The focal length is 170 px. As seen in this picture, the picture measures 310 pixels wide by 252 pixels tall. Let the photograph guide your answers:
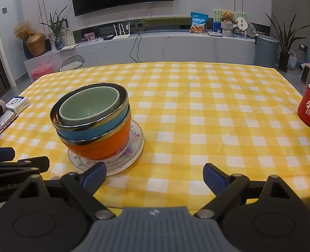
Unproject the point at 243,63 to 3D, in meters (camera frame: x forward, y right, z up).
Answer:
(1.639, 0.983, 0.690)

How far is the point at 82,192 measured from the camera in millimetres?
71

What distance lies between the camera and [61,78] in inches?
26.25

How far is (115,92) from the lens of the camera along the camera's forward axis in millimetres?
260

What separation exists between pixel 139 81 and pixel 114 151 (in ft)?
1.106

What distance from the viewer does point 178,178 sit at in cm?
26.2

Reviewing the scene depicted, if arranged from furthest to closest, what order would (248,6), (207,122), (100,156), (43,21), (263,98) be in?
(43,21) > (248,6) > (263,98) > (207,122) > (100,156)

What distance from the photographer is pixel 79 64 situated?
1523 mm

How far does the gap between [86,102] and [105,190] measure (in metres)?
0.147

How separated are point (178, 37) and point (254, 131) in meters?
1.579

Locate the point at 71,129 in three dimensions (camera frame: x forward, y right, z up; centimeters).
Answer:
(21.1, -11.3, -0.5)

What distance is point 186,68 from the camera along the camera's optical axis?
599 mm

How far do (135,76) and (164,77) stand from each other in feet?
0.322

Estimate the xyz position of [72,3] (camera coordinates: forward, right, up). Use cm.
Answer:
(157.8, -105.5, 156.0)

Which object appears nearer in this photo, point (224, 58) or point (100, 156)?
point (100, 156)

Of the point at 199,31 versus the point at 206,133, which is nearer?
the point at 206,133

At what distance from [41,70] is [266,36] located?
268.4cm

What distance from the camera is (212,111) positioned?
15.37 inches

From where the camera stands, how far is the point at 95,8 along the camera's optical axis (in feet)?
5.208

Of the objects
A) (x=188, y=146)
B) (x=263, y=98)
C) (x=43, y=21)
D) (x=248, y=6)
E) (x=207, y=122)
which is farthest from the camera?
(x=43, y=21)

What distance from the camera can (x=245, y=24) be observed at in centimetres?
150.2

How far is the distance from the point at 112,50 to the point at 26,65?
5.093ft

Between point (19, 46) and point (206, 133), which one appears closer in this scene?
point (206, 133)
